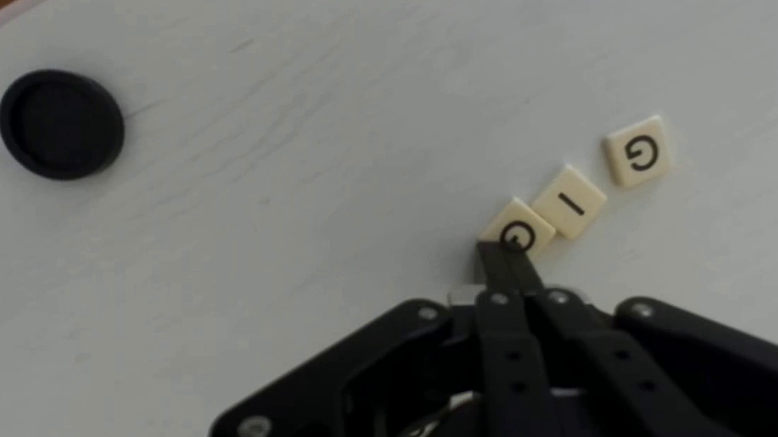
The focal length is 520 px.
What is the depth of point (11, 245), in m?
0.158
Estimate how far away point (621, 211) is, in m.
0.174
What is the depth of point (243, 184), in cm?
16.1
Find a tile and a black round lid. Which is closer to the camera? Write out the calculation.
Tile: at (516, 231), depth ≈ 17.1 cm
Black round lid: at (61, 125), depth ≈ 14.9 cm
Compare the depths: 14.9 < 17.1
Answer: black round lid
